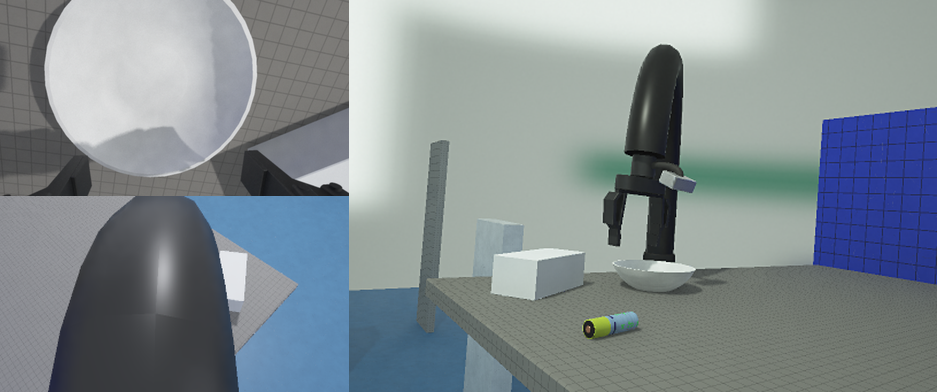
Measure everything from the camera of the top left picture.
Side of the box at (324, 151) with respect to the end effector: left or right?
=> Right
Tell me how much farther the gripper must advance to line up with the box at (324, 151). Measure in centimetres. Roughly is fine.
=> ~3 cm
